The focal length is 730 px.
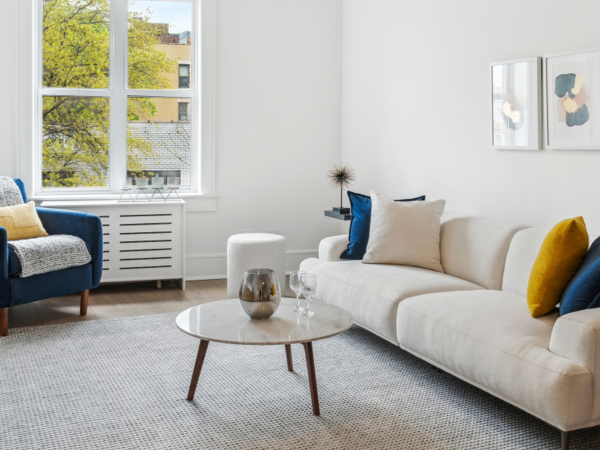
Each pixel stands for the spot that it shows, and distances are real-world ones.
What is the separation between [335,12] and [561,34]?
2730 mm

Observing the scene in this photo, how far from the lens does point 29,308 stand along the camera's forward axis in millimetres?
5058

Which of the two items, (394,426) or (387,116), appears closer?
(394,426)

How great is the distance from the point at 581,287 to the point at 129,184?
391 cm

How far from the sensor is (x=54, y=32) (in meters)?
5.61

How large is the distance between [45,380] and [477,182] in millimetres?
2658

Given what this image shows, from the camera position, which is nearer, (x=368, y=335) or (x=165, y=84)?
(x=368, y=335)

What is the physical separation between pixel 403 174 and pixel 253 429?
2743 mm

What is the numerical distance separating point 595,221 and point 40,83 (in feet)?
13.5

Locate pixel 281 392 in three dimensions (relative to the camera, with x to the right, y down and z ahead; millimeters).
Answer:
(-81, 762, 3401)

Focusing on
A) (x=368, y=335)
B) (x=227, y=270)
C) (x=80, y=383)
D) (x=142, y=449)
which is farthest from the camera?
(x=227, y=270)

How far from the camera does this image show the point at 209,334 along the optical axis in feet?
9.80

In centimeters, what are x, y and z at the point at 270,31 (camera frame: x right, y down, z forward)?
(-24, -160, 596)

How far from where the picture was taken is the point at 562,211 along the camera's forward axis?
379 cm

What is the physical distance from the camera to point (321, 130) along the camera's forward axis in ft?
20.3

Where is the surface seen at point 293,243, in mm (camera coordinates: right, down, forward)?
(-55, 149, 6174)

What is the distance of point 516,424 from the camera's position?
3.02 meters

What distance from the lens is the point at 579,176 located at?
12.0 feet

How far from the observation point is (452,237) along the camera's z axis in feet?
14.0

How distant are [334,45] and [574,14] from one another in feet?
9.10

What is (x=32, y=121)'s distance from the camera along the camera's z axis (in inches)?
218

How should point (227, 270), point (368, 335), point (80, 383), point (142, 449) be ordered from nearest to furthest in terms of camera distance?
1. point (142, 449)
2. point (80, 383)
3. point (368, 335)
4. point (227, 270)

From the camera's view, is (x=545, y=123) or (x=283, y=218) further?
(x=283, y=218)
